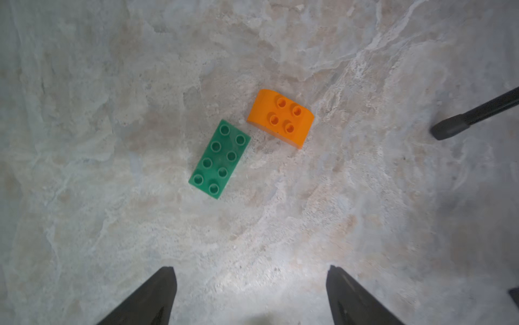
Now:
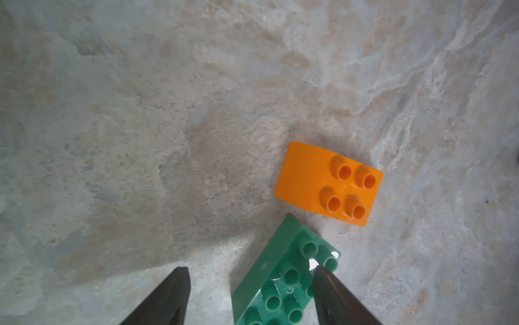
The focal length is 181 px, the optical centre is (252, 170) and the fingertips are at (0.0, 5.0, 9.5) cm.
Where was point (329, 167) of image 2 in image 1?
[274, 99]
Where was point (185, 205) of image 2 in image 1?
[194, 118]
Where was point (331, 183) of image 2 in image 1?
[274, 109]
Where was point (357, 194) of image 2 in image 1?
[289, 117]
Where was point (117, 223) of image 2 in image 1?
[157, 120]
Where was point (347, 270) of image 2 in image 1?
[292, 184]
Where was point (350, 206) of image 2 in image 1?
[284, 123]
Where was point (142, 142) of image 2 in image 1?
[176, 78]
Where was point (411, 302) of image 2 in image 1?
[342, 223]
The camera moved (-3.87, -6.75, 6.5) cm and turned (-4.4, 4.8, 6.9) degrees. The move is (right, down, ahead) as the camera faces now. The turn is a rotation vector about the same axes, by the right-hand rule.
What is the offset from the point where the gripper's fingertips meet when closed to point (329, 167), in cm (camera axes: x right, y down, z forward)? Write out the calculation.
Same point in image 1: (274, 99)
Lens distortion: small, but non-square pixels can throw off triangulation
Depth by eye: about 9.2 cm
Right of the camera = (x - centre x) * depth / focal length = (329 - 252) * 9.2 / 181 = 3.9 cm
Down from the camera = (y - centre y) * depth / focal length = (167 - 170) * 9.2 / 181 = -0.2 cm
From the fingertips = (right, down, depth) - fingertips = (3.9, -0.2, 9.2) - (0.0, 5.0, 9.5) = (3.9, -5.2, -0.3) cm
Is that point where the fingertips would close? no
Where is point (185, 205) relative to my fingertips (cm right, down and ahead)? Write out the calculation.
Same point in image 1: (194, 118)
Lens distortion: small, but non-square pixels can throw off triangulation
Depth by eye: about 9.5 cm
Right of the camera = (x - centre x) * depth / focal length = (185 - 252) * 9.5 / 181 = -3.5 cm
Down from the camera = (y - centre y) * depth / focal length = (205 - 170) * 9.5 / 181 = 1.8 cm
From the fingertips = (right, down, depth) - fingertips = (-3.5, 1.8, 9.5) - (0.0, 5.0, 9.5) = (-3.5, -3.2, 0.0) cm
Is that point where the fingertips would close? no
